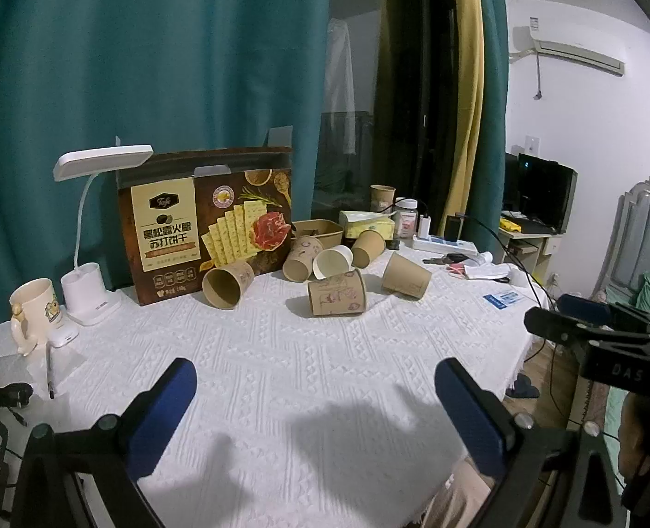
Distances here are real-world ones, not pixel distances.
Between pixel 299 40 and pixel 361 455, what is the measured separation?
0.72 meters

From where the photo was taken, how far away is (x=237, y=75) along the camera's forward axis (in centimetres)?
50.4

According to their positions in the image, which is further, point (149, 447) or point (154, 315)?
point (154, 315)

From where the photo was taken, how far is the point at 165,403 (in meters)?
0.08

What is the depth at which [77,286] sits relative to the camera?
0.35 m

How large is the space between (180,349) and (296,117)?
0.52 meters

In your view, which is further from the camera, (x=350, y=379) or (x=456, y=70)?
(x=456, y=70)

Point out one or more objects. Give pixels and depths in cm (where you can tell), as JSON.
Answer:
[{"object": "white desk lamp", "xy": [84, 288], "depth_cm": 36.4}, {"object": "brown cracker box", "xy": [207, 222], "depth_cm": 46.6}, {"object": "mug", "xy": [34, 309]}, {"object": "plain cup", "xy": [406, 276], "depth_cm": 49.8}, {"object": "upright cup", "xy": [382, 196], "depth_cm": 79.1}, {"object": "white tablecloth", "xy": [299, 379], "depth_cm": 32.8}]

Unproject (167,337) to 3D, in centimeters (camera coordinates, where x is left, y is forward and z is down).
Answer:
(23.4, 36.8, 10.8)

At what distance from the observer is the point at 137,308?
1.388ft

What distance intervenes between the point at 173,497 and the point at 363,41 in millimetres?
1802

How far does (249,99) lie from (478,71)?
0.96 meters

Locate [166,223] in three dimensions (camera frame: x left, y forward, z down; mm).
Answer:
(262, 419, -70)

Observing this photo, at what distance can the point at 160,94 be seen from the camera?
0.41 metres

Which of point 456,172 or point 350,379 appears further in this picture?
point 456,172

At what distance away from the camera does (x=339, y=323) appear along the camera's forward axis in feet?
1.45

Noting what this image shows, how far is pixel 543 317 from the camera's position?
0.486ft

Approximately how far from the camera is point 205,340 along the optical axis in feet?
1.23
